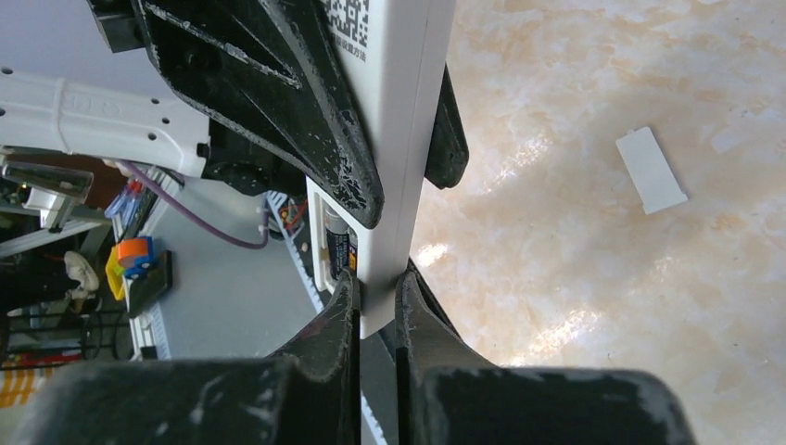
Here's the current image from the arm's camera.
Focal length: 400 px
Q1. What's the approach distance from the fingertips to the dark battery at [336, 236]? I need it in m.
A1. Around 0.005 m forward.

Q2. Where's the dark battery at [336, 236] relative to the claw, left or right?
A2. Left!

